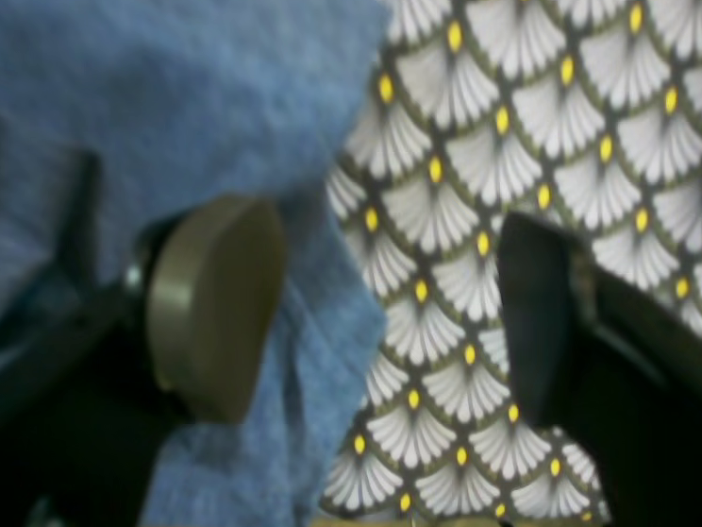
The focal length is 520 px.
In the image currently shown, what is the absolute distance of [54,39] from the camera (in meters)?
0.117

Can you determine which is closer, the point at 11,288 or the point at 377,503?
the point at 11,288

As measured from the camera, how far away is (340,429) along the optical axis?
0.175 m

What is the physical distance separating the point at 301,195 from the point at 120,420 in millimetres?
63

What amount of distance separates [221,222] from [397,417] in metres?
0.124

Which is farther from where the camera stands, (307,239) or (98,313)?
(307,239)

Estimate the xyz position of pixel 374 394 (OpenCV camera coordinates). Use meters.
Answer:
(0.008, 0.046, 0.181)

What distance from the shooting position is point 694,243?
18.0 cm

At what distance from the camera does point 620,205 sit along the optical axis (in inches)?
6.87

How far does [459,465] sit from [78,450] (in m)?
0.150

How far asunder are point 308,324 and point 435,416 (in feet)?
0.198

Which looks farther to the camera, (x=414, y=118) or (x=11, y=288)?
(x=414, y=118)

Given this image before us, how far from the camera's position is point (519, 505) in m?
0.194

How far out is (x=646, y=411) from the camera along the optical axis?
0.068 meters

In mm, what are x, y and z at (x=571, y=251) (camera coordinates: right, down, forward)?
(35, -2, 80)

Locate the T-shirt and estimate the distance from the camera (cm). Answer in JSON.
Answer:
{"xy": [8, 128], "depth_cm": 13.0}

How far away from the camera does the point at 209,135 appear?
12.0 cm

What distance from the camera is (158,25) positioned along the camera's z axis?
113 mm
